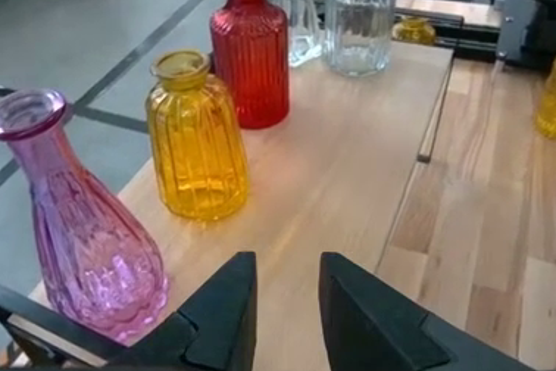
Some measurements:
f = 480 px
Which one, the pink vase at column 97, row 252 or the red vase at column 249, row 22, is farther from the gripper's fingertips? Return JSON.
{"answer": "red vase"}
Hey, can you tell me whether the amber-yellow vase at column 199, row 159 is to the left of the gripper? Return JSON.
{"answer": true}
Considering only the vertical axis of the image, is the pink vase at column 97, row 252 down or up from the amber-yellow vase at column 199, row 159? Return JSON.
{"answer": "down"}
